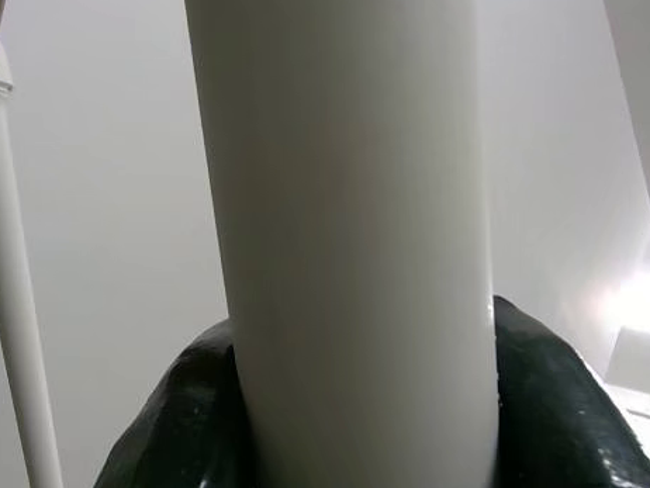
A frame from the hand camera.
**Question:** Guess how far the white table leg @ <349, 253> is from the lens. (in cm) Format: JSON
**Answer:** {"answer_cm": 5.8}

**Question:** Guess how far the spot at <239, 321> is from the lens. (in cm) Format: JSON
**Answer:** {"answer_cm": 6.6}

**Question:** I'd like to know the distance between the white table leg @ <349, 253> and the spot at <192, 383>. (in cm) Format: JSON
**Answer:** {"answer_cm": 2.6}

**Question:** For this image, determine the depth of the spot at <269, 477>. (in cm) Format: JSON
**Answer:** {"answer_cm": 6.7}

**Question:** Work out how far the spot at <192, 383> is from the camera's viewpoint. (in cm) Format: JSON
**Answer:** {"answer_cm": 6.8}

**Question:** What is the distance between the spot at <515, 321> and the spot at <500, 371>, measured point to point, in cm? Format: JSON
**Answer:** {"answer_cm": 0.8}

